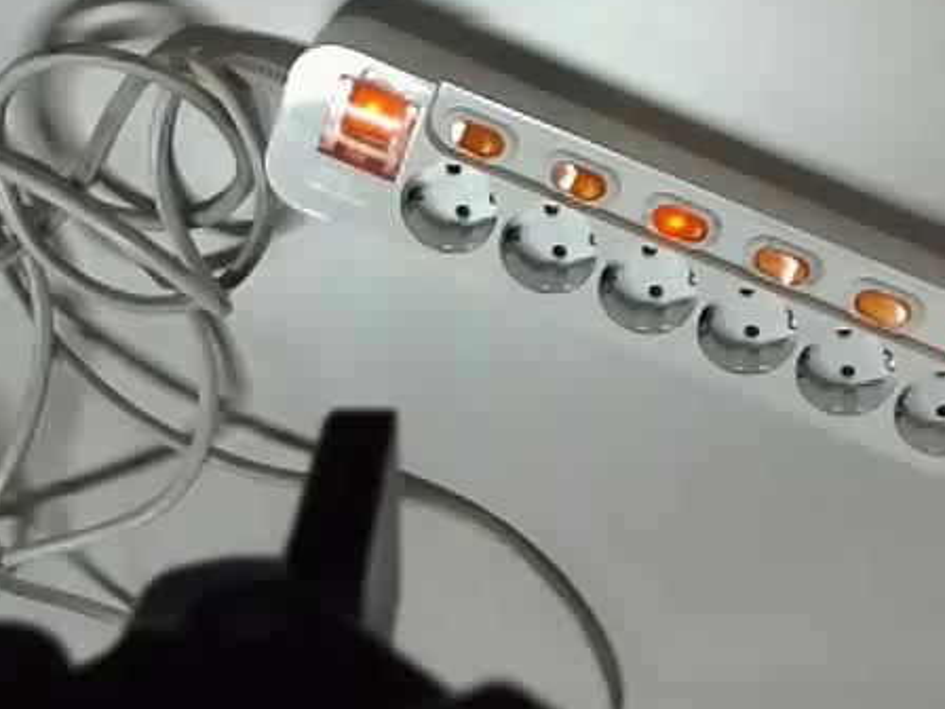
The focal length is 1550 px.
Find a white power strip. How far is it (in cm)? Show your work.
Pixel: (650, 226)
Endpoints: (622, 343), (711, 133)
Size in pixels = sqrt((711 - 622)^2 + (343 - 133)^2) = 228 px
Physical size: about 9.0 cm
Depth = focal length * physical size / size in pixels = 1550 * 9.0 / 228 = 61.2 cm
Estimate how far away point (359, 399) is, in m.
0.699
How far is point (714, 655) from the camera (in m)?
0.737
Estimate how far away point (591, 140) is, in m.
0.585
